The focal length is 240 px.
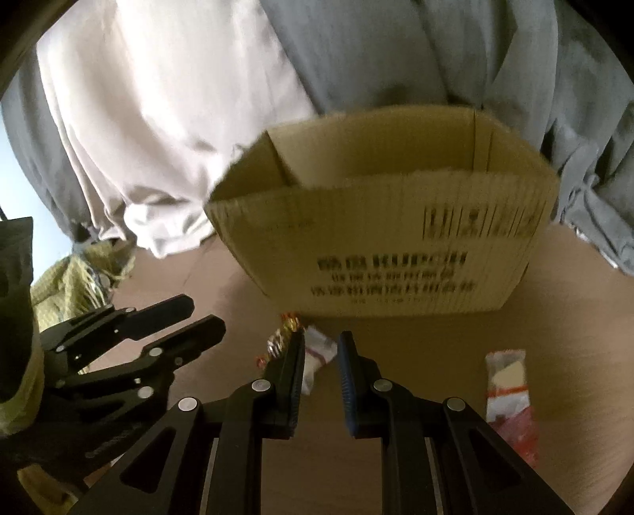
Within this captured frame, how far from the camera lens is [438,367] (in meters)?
0.18

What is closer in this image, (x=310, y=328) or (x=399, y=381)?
(x=399, y=381)

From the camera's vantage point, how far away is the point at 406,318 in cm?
21.7

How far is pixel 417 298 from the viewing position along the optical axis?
0.19 m

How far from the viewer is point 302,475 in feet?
0.47

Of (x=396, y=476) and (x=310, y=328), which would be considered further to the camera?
(x=310, y=328)

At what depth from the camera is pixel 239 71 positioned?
0.610ft

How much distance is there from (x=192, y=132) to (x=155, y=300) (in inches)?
10.47

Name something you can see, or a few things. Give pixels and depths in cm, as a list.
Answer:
- open cardboard box (388,246): 14.5 cm
- white packet (319,349): 21.4 cm

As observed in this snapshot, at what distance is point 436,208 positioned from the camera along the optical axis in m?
0.12

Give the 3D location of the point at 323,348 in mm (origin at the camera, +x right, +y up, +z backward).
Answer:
(3, -69, -215)

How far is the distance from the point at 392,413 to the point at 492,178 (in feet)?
0.37

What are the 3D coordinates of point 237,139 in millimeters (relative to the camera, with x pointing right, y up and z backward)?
(-103, 163, -256)

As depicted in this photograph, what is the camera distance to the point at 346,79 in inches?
8.08

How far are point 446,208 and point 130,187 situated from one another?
443 millimetres

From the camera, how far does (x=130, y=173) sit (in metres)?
0.28

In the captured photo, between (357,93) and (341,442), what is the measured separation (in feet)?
1.10

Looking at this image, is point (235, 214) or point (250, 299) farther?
point (250, 299)
